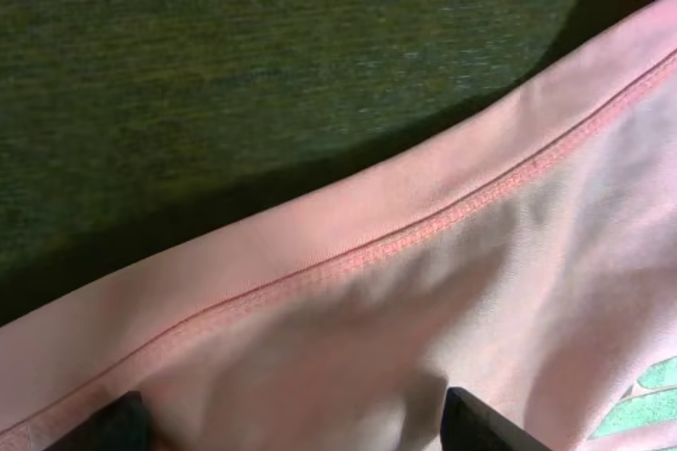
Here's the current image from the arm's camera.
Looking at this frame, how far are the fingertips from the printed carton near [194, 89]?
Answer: no printed carton visible
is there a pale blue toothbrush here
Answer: nope
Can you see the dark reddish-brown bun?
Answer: nope
